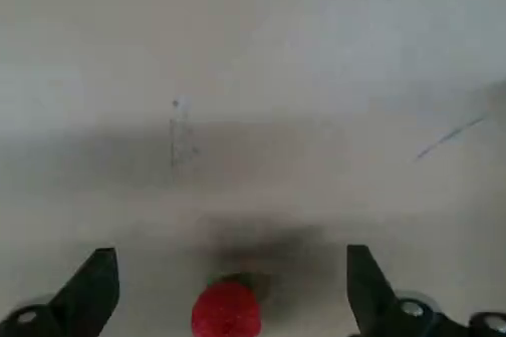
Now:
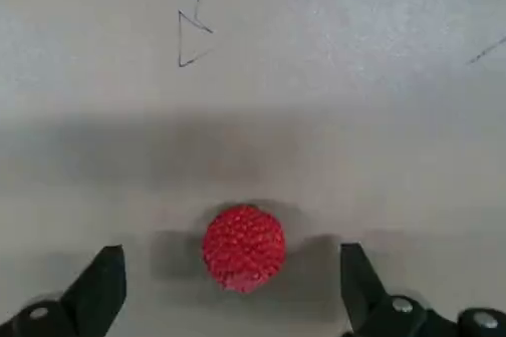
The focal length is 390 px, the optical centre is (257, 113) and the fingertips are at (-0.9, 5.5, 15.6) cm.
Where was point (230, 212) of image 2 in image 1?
[213, 293]
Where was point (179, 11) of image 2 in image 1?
[170, 119]
